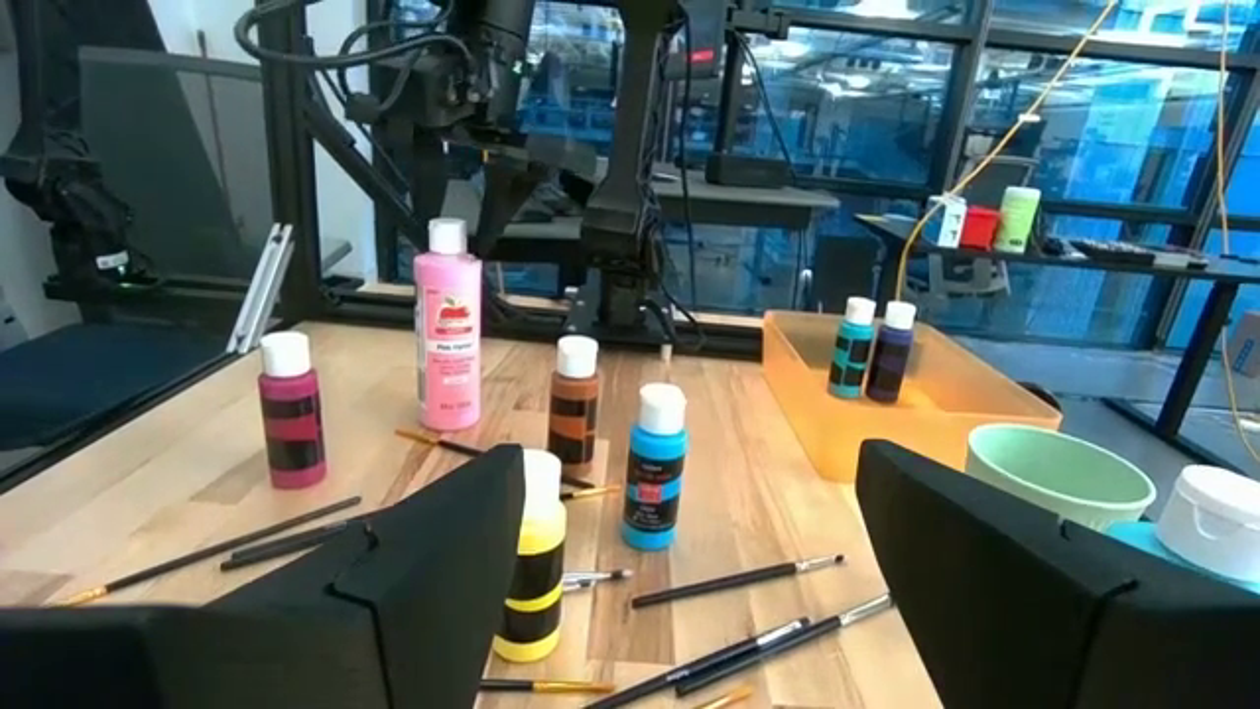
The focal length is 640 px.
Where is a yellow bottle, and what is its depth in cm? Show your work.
Position in the image: (526, 637)
Opposite edges: (522, 660), (556, 457)
Apparent size = √((556 - 522)² + (660 - 457)²) = 206 px
Actual size ≈ 9.9 cm
Distance = focal length · actual size / apparent size = 640 · 9.9 / 206 = 30.8 cm
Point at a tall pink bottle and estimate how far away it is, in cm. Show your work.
Position in the image: (447, 268)
Opposite edges: (447, 219), (447, 430)
Apparent size = 430 - 219 = 211 px
Actual size ≈ 16.4 cm
Distance = focal length · actual size / apparent size = 640 · 16.4 / 211 = 49.7 cm
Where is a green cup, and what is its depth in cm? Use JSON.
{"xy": [1038, 463], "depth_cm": 35.1}
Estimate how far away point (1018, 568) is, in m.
0.07
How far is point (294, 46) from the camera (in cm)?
62.9
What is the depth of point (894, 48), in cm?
336.0
